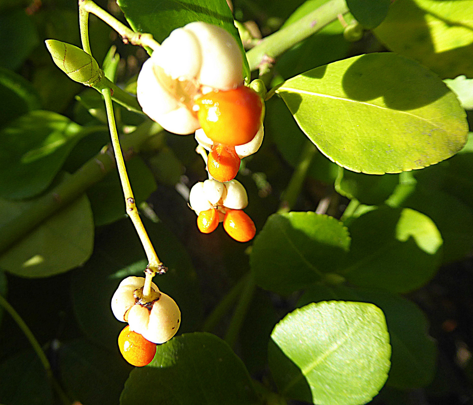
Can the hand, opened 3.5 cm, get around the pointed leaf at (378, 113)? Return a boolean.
true
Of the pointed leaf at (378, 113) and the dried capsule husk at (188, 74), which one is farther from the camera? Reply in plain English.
In this photo, of the dried capsule husk at (188, 74) and the pointed leaf at (378, 113), the more distant one is the pointed leaf.
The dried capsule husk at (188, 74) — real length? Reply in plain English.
The longest measurement of the dried capsule husk at (188, 74) is around 1.2 cm.
